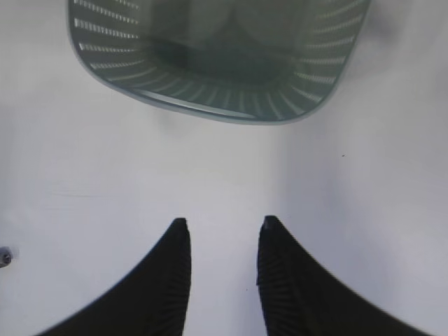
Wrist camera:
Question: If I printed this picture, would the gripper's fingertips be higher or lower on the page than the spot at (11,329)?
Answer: higher

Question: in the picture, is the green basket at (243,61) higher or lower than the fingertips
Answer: higher

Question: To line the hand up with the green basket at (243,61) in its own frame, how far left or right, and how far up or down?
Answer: 2.0 centimetres right and 2.9 centimetres up

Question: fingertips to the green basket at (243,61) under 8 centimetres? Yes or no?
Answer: no

